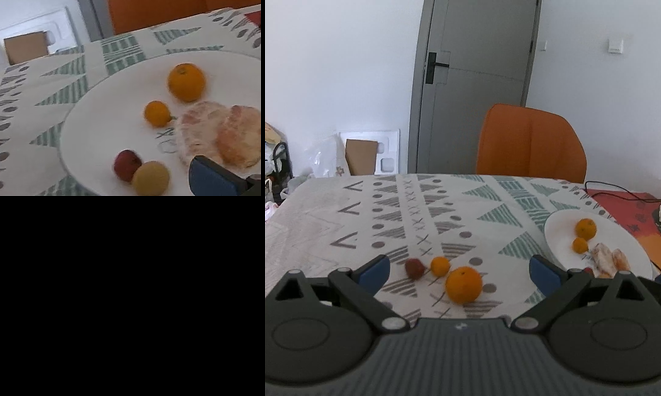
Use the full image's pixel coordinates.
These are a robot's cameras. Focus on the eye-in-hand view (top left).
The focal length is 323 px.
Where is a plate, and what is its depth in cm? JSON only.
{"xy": [111, 118], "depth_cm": 31.1}
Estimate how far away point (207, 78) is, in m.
0.31
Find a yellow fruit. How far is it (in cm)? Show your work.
Location: (151, 179)
Edge pixels: (137, 194), (165, 166)
Size in pixels = sqrt((165 - 137)^2 + (194 - 166)^2) = 40 px
Real size: about 2.8 cm
Depth = focal length * real size / size in pixels = 323 * 2.8 / 40 = 22.6 cm
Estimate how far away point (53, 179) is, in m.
0.28
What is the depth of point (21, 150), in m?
0.34
